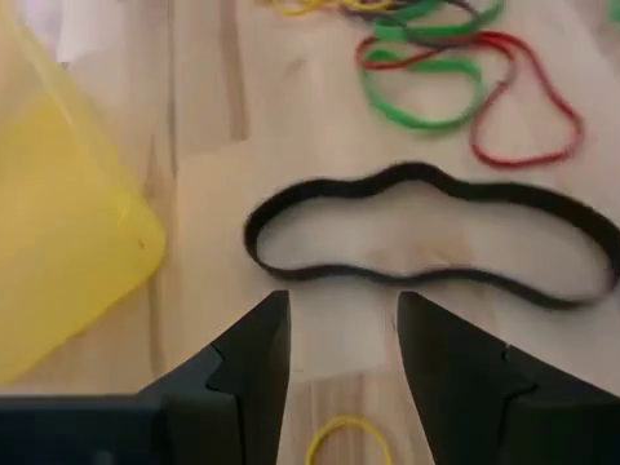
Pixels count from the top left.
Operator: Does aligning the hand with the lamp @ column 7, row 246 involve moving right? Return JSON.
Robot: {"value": false}
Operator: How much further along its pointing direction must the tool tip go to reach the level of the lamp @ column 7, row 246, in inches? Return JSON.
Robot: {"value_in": 4.5}
